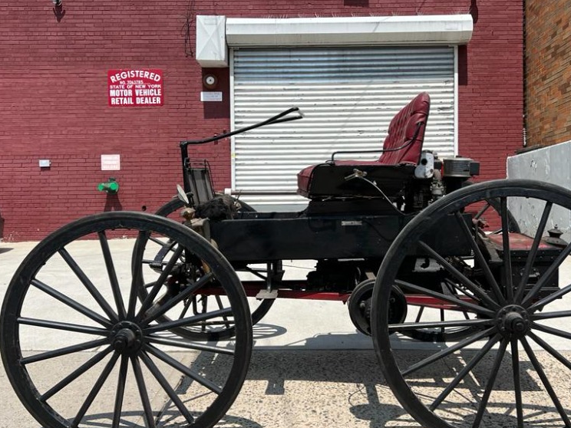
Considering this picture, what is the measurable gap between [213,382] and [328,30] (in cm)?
706

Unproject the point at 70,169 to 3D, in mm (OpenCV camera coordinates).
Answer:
(-3862, -800, 9407)

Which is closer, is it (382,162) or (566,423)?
(566,423)

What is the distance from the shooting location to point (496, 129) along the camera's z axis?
29.4 feet

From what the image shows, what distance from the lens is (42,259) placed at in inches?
88.7

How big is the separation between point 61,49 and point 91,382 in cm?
772

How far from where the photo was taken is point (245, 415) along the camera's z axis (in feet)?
8.95

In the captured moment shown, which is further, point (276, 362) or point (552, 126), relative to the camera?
point (552, 126)

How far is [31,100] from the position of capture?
9.35m

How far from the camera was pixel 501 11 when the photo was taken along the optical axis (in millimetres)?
8810

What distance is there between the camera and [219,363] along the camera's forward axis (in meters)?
3.48

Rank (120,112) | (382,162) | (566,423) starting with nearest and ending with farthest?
(566,423)
(382,162)
(120,112)

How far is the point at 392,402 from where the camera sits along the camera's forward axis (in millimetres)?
2823

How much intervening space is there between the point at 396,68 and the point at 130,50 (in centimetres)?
476

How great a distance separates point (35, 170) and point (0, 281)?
369 centimetres

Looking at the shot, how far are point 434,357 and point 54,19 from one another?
9.42 metres

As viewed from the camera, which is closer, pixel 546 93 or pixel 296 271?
pixel 296 271

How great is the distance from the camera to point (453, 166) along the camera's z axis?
9.18ft

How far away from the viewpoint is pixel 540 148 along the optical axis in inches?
312

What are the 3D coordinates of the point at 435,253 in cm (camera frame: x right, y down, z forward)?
(64, 17, 216)

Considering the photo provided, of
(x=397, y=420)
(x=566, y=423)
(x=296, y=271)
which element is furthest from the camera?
(x=296, y=271)

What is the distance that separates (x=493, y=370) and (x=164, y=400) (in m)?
1.80

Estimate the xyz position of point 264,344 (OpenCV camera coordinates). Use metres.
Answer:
(-0.15, 0.98, 3.89)
